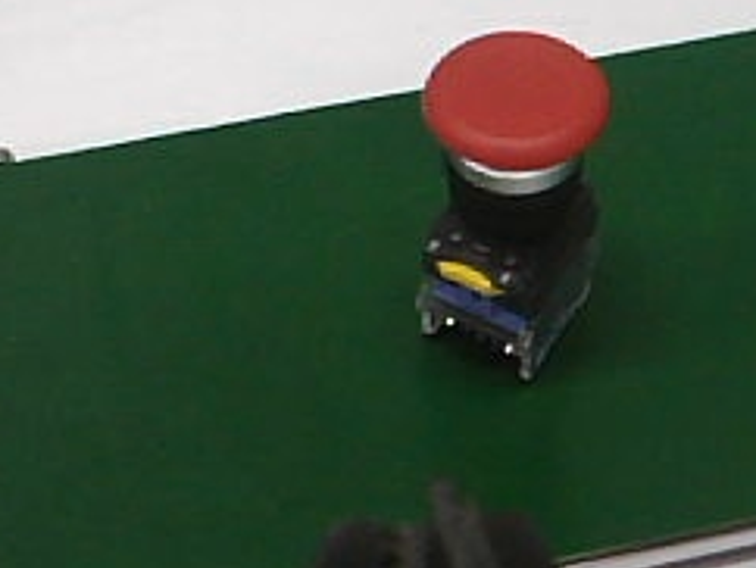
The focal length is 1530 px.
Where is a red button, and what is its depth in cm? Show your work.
Pixel: (517, 101)
Opposite edges: (426, 101), (607, 101)
Apparent span = 607 − 426 = 181 px
True span ≈ 3.6 cm
Distance = focal length × true span ÷ apparent span = 1530 × 3.6 ÷ 181 = 30.4 cm
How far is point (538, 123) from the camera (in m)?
0.30
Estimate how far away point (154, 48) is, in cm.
53.7
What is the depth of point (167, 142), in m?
0.41
